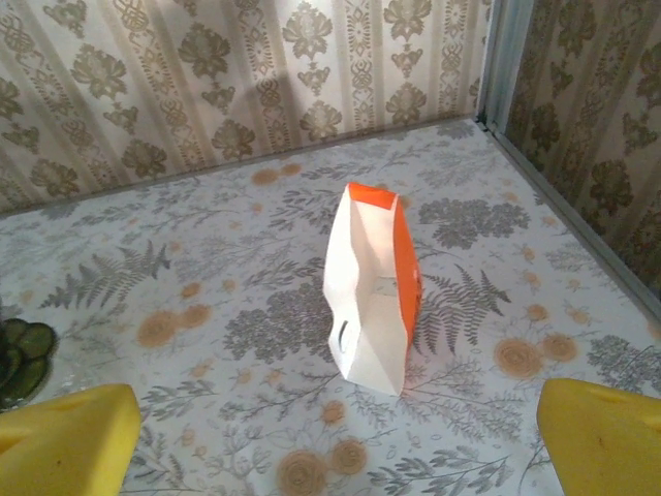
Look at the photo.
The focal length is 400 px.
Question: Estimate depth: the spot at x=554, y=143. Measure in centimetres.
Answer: Estimated at 56.0 centimetres.

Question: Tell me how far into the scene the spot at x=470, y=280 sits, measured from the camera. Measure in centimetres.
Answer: Roughly 43.3 centimetres.

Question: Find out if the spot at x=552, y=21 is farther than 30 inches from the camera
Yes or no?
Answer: No.

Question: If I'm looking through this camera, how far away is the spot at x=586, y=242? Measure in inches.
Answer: It's roughly 17.8 inches from the lens.

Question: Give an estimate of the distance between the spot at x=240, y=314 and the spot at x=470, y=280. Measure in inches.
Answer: Estimated: 9.9 inches.

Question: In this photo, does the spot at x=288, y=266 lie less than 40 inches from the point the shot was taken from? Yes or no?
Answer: Yes.

